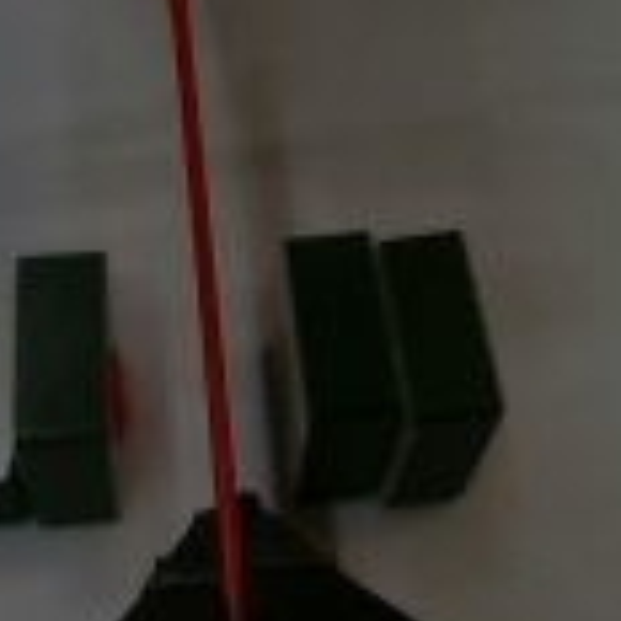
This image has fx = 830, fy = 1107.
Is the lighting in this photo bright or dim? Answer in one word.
Dim
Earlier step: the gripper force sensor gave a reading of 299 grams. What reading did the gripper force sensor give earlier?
299 grams
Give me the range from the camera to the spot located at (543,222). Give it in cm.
approx. 25.0 centimeters
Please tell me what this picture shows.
It shows several dark green blocks on a pale surface, with a thin red rod crossing the view and a black part at the bottom edge.
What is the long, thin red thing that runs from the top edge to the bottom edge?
A red stick or rod
